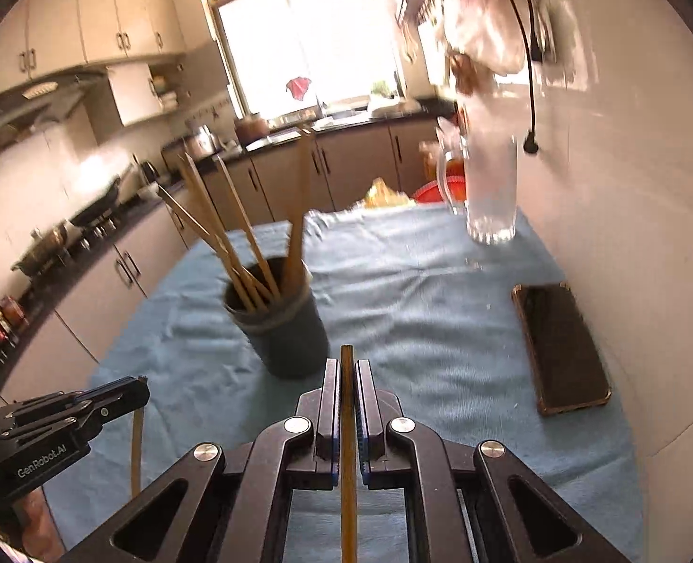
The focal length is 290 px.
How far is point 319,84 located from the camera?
168.5 centimetres

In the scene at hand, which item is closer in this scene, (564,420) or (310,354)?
(564,420)

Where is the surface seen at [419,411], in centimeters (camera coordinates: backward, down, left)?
(-22.9, 11.2, -6.4)

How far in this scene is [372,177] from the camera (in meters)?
1.427

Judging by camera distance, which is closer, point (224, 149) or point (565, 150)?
point (565, 150)

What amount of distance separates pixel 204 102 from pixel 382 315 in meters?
2.228

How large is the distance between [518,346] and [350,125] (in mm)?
1322

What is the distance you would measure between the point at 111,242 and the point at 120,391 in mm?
1164

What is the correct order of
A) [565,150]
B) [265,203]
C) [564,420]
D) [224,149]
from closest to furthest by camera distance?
[564,420] < [565,150] < [265,203] < [224,149]

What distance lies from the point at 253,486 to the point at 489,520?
5.6 centimetres

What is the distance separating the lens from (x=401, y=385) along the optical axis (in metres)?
0.255

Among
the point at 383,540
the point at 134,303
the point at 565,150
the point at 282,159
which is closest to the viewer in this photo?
the point at 383,540

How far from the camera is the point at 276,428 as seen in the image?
0.075 m

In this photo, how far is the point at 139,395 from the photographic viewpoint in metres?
0.145

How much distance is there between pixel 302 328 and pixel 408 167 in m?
1.316

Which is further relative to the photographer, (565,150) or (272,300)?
(565,150)

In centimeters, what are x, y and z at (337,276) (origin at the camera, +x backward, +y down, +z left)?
(-41.1, -0.7, 1.3)

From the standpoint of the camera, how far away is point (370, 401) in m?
0.091

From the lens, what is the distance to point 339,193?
1.512 m

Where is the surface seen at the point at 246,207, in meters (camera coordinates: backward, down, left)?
(-1.626, -0.446, 0.591)

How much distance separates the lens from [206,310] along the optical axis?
41.7 centimetres

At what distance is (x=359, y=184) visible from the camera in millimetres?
1462

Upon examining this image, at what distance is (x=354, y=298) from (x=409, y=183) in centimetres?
121.3
